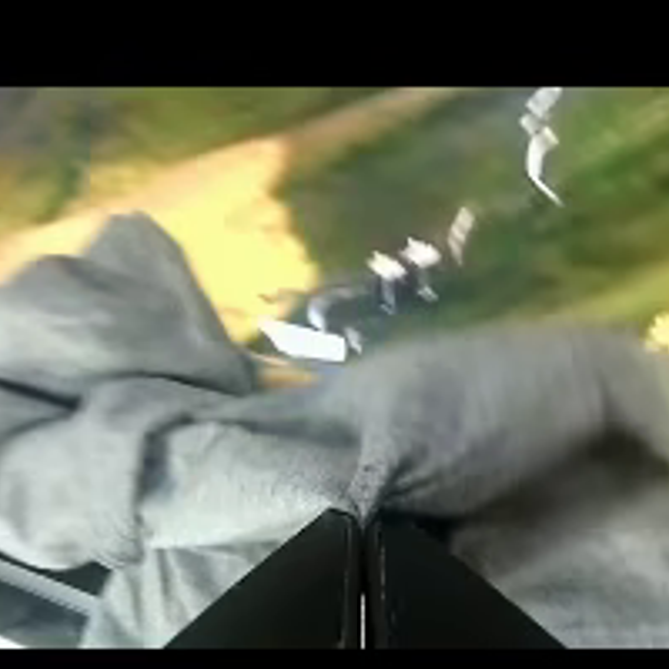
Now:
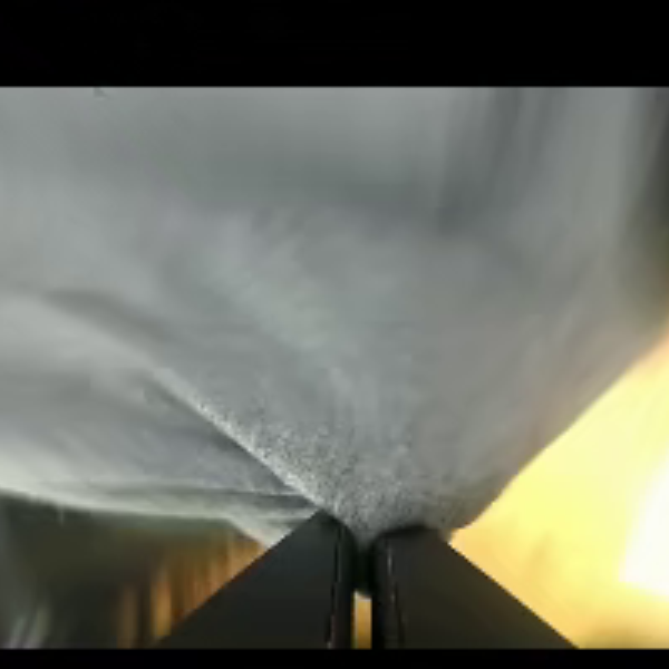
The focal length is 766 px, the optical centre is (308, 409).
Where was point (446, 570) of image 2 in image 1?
on the gripper
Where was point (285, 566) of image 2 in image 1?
on the gripper
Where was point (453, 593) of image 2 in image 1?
on the gripper
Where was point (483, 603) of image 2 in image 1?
on the gripper
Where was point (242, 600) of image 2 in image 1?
on the gripper
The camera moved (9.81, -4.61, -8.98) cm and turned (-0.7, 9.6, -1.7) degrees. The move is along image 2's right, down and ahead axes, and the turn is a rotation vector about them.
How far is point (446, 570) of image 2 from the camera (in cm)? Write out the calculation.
Same point in image 1: it moves with the camera, so can't triangulate
Depth ~ 12.7 cm
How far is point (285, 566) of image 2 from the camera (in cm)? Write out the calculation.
Same point in image 1: it moves with the camera, so can't triangulate
Depth ~ 12.8 cm
